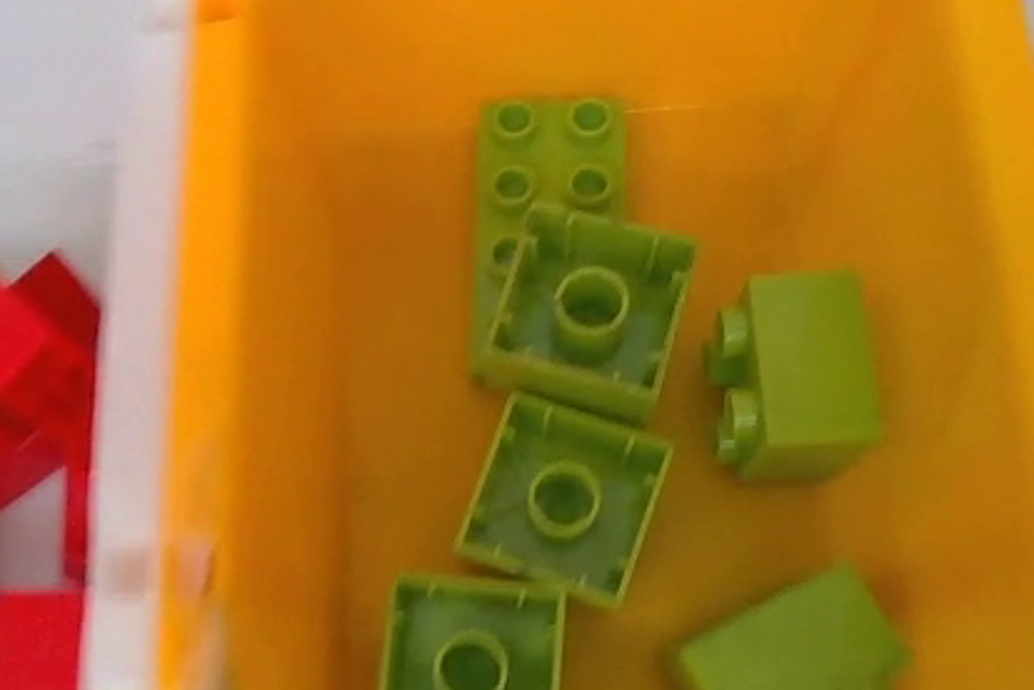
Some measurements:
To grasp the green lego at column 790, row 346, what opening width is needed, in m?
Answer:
0.028 m
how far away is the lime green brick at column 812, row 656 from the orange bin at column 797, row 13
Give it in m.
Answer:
0.117 m
